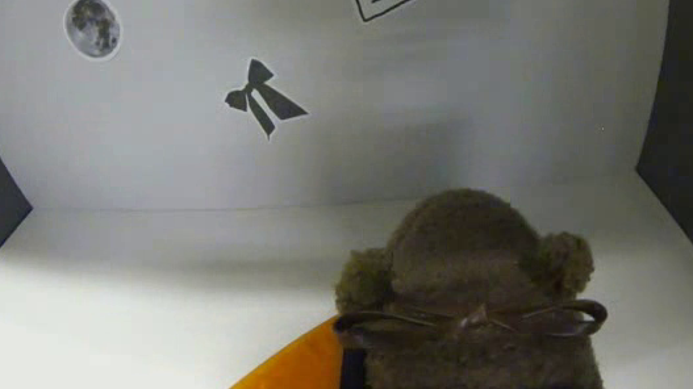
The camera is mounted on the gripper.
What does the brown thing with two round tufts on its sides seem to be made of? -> Soft, fuzzy plush fabric
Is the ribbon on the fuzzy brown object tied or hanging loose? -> Tied in a bow
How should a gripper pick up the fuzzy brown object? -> Grip its soft body gently and avoid pulling on the ribbon or the side tufts.
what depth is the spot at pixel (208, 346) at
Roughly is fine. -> 0.20 m.
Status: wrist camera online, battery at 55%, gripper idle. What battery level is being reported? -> 55%
